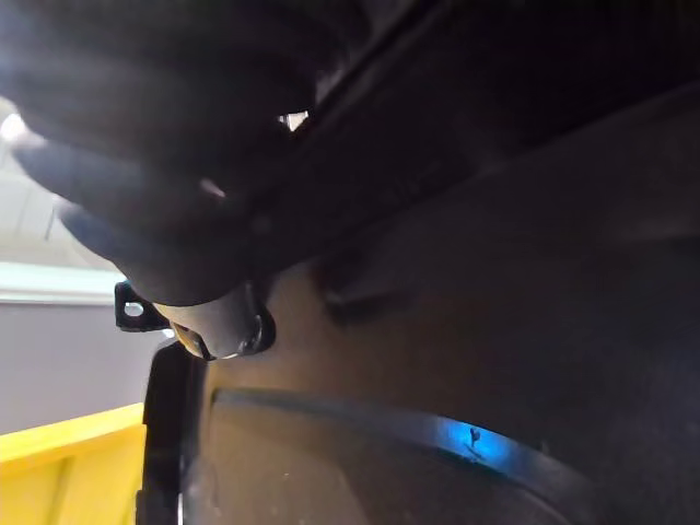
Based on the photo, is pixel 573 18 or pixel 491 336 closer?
pixel 573 18

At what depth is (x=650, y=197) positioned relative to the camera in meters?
0.06

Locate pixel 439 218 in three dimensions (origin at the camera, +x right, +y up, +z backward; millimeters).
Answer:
(22, 13, -77)

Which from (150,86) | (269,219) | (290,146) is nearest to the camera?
(150,86)

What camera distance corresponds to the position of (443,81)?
6.4cm

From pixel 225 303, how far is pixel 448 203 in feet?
0.22

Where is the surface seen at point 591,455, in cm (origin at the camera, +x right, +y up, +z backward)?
(6.9, -5.0, -9.1)

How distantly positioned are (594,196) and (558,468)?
0.08m

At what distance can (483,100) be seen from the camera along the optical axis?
2.54 inches

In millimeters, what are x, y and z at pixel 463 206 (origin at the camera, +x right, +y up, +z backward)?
(27, 15, -74)

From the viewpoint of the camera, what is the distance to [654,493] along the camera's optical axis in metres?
0.08

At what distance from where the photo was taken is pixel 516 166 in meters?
0.07

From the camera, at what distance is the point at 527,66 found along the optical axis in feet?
0.21

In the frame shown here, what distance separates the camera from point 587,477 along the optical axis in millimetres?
91

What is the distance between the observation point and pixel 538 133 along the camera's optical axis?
0.219ft

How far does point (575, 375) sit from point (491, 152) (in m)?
0.05

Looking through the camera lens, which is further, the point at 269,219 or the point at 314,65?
the point at 269,219

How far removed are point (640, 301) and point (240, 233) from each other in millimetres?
79

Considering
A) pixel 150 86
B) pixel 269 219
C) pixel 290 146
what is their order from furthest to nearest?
pixel 269 219 > pixel 290 146 > pixel 150 86

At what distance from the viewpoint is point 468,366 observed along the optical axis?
84mm

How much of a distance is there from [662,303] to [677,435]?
0.06 meters

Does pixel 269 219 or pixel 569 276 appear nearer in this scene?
pixel 569 276
